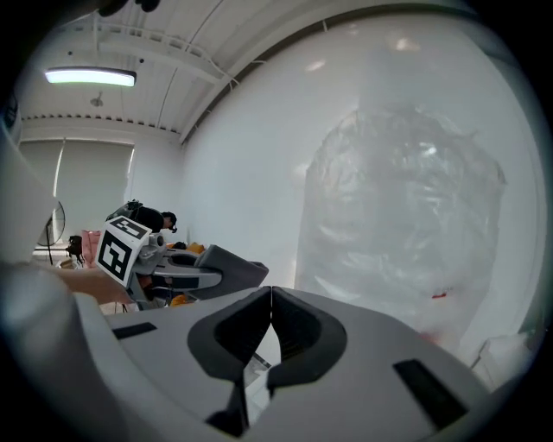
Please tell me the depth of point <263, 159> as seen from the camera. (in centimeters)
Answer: About 76.9 cm
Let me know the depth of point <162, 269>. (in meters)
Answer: About 0.156 m
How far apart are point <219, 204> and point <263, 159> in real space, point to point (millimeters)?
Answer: About 578 mm
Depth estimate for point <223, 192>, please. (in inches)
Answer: About 42.1 in
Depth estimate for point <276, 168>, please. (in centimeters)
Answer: About 69.7 cm
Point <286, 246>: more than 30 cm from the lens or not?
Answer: Yes
